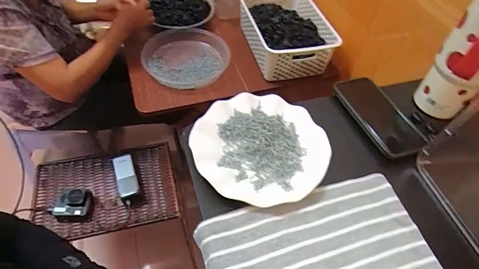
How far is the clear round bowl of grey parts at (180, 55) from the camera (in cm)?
87.5
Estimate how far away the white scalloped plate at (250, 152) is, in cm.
43.9
